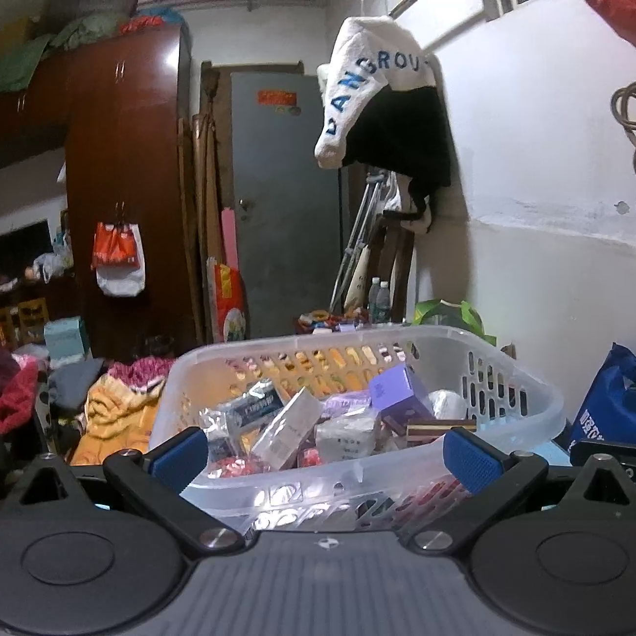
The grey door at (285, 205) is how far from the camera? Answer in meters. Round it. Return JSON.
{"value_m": 2.46}
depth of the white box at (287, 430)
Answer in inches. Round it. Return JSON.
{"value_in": 11}
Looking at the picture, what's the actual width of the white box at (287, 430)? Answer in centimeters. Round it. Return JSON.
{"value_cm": 3}
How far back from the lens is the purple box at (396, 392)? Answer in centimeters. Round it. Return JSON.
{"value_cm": 30}
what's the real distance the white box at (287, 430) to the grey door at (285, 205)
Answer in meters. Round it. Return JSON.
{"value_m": 2.44}
